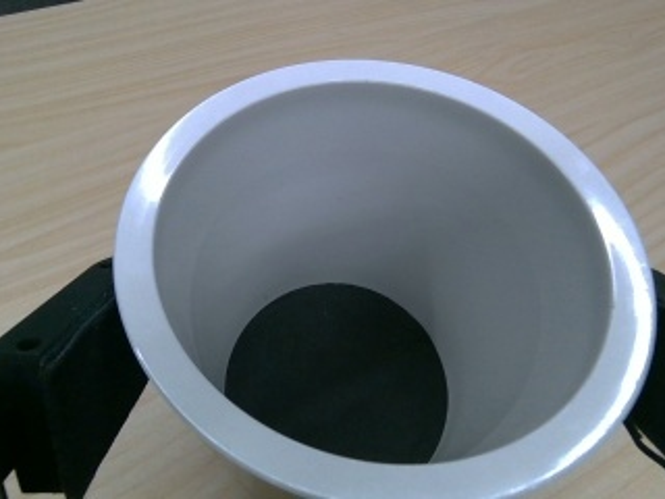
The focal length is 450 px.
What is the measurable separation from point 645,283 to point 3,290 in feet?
0.647

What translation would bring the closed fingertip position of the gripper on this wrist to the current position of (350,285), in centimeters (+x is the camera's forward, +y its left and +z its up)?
(1.6, 0.3, -0.3)

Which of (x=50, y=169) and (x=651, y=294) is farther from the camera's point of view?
(x=50, y=169)

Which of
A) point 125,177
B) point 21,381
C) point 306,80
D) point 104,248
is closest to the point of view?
point 21,381

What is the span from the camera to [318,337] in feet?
0.393

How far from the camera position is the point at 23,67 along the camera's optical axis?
0.241m

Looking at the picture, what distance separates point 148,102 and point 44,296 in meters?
0.115

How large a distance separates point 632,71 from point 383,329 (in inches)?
10.29

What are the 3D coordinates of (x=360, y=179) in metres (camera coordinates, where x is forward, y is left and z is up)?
(0.099, -0.006, 0.015)

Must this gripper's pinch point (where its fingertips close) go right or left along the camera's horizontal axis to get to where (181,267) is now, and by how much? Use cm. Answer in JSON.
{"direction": "left", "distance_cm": 3.5}

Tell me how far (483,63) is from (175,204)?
0.248m

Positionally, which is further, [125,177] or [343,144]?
[125,177]

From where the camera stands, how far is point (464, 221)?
96 mm

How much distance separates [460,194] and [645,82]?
0.831 feet

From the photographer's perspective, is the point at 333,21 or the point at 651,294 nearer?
the point at 651,294

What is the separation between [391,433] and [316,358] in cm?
2.6

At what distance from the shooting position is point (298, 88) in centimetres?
8.4

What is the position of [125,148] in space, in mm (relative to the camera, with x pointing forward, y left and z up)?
(211, 98, 48)

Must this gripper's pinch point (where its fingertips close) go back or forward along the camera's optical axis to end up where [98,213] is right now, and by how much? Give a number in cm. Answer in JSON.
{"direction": "forward", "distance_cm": 7.5}

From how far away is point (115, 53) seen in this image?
0.253m

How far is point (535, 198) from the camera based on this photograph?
8.4 cm

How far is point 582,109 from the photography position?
0.251 meters

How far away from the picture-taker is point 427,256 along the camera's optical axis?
0.108 m

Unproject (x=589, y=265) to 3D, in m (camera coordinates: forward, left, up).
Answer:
(0.074, -0.042, -0.003)

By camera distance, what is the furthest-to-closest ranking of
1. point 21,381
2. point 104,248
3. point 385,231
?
1. point 104,248
2. point 385,231
3. point 21,381

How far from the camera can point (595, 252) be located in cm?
7.3

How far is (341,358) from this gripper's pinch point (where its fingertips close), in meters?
0.021
